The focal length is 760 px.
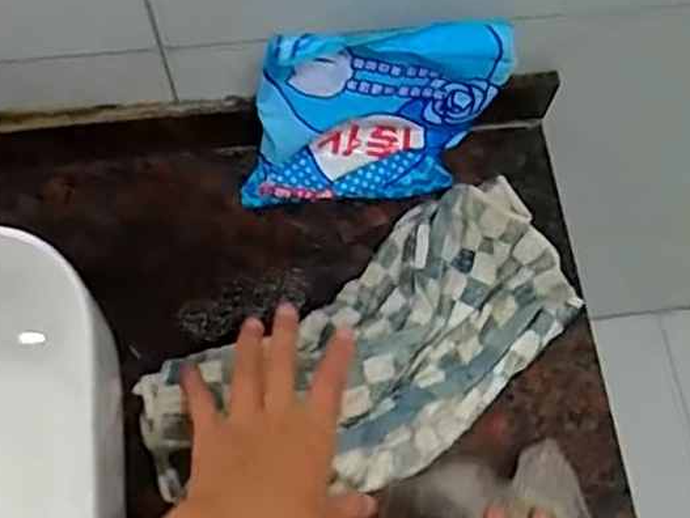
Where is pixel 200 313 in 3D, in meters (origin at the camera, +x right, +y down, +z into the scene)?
(-0.102, 0.039, 0.537)

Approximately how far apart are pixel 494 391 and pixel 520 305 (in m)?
0.07

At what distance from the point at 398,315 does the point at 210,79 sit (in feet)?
0.83

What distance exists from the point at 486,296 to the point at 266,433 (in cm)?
21.9

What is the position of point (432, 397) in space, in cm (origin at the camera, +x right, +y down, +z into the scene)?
(6.2, 9.8, 53.7)

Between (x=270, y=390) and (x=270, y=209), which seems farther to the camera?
(x=270, y=209)

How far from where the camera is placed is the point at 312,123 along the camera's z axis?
1.704 ft

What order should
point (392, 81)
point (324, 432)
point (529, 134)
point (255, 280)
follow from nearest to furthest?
1. point (324, 432)
2. point (392, 81)
3. point (255, 280)
4. point (529, 134)

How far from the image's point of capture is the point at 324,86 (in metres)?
0.50

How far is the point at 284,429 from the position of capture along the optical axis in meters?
0.41

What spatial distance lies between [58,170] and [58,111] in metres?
0.06

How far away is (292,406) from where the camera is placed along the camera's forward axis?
0.43m

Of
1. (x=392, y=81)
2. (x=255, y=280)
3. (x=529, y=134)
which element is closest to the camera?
(x=392, y=81)

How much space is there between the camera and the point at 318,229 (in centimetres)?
59.2

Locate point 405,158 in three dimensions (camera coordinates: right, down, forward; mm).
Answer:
(46, -77, 584)

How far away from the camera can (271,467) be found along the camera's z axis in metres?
0.39

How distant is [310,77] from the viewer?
0.50 metres

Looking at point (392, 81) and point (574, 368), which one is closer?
point (392, 81)

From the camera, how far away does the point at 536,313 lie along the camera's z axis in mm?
557

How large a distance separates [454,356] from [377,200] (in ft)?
0.46

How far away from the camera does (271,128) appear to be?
535 millimetres

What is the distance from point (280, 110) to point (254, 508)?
271 millimetres
